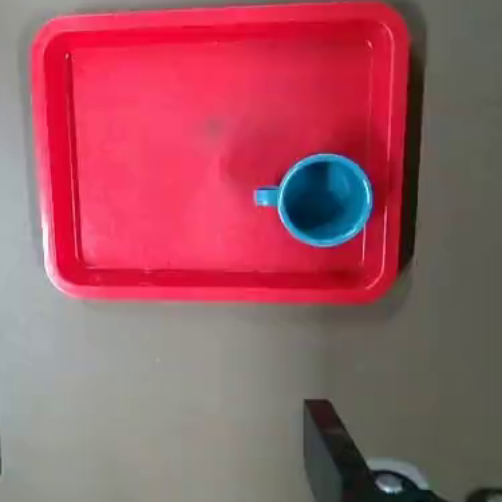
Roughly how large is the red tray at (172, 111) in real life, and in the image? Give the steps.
Physical size ≈ 33.1 cm
Edge pixels: (38, 151), (402, 151)
Size in pixels = 402 - 38 = 364 px
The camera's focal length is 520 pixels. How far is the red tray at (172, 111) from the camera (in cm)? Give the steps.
Distance = focal length * physical size / size in pixels = 520 * 33.1 / 364 = 47.3 cm
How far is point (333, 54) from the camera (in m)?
0.47
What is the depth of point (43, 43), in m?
0.47
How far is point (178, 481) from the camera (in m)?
0.57
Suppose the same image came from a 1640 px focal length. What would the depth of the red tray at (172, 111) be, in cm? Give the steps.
Distance = focal length * physical size / size in pixels = 1640 * 33.1 / 364 = 149.1 cm
